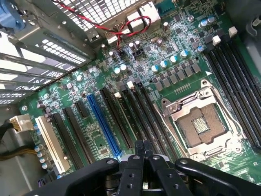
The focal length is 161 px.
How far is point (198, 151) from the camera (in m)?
0.20
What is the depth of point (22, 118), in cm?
22.6
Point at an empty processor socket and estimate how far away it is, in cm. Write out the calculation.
Location: (200, 126)
Edge pixels: (186, 95), (217, 153)
Apparent size = √((217 − 186)² + (153 − 95)²) = 66 px
Actual size ≈ 8.3 cm
Depth = focal length × actual size / apparent size = 161 × 8.3 / 66 = 20.2 cm
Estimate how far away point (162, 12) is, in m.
0.20
